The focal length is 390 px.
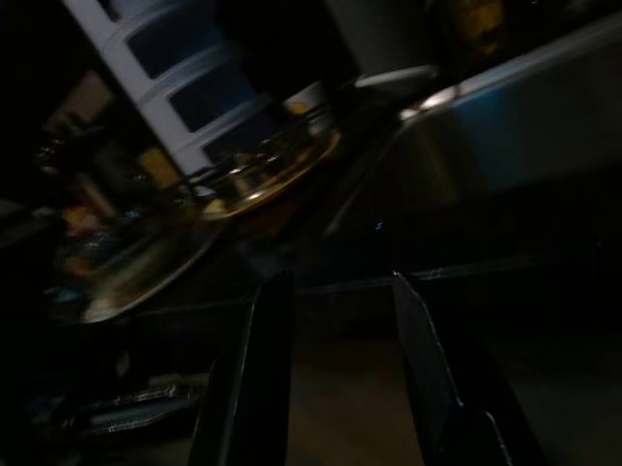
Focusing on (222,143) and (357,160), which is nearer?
(357,160)

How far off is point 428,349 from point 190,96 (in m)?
0.715

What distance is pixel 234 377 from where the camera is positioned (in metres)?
0.070

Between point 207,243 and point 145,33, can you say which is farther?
point 145,33

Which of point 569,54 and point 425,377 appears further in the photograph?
point 569,54

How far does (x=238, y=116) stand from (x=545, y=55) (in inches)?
19.11

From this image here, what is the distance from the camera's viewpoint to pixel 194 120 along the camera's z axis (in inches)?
28.19

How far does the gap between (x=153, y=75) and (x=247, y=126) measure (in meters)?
0.186

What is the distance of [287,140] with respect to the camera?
484 mm

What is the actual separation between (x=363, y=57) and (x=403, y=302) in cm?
59.6

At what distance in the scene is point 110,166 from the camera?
0.981 metres

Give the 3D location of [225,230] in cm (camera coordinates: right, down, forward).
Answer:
(-10.2, 0.6, 45.7)

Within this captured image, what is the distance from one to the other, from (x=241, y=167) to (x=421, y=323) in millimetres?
415

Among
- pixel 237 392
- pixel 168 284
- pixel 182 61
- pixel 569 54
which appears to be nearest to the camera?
pixel 237 392

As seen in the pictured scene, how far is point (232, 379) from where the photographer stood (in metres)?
0.070

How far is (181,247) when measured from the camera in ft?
1.447

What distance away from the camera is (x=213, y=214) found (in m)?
0.489

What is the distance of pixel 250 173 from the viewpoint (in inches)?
18.62

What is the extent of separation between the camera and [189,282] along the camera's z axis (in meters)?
0.379

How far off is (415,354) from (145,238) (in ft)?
1.367

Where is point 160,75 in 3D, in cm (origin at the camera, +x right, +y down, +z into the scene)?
(-26.9, -26.4, 68.9)

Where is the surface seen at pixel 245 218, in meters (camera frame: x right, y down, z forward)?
(-0.079, -0.007, 0.459)

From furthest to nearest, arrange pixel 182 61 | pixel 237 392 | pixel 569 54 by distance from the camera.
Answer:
pixel 182 61
pixel 569 54
pixel 237 392
